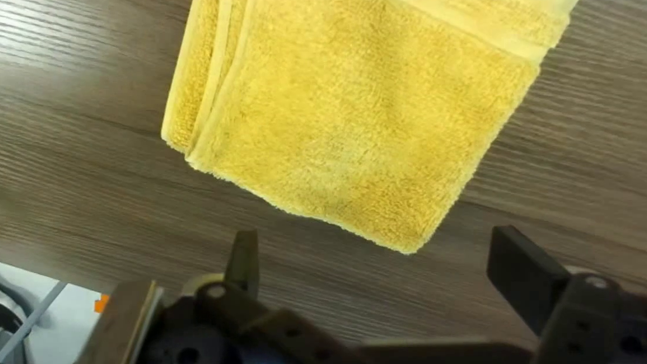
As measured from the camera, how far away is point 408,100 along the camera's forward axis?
0.229m

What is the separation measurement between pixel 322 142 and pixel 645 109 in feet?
0.559

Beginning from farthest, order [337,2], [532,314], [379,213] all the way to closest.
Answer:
[379,213], [337,2], [532,314]

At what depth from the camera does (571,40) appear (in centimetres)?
22.2

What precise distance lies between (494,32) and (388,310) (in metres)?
0.195

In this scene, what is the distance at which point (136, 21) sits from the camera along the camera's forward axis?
25.3cm

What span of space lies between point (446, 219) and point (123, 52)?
22.5 cm

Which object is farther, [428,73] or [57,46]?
[57,46]

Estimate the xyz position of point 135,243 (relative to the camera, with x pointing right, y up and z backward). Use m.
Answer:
(-0.142, -0.047, -0.321)

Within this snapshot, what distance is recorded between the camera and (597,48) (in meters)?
0.221

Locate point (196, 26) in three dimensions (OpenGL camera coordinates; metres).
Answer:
(-0.070, 0.085, -0.237)

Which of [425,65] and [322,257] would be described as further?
[322,257]

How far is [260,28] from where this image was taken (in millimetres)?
229

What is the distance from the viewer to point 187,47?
0.792 ft

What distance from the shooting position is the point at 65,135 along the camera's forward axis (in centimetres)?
29.3

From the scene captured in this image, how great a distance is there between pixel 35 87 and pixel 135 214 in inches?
4.15

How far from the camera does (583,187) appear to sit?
25.1 cm

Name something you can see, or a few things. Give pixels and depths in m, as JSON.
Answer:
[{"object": "table", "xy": [58, 187], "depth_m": 0.312}, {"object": "towel", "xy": [349, 111], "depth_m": 0.237}]
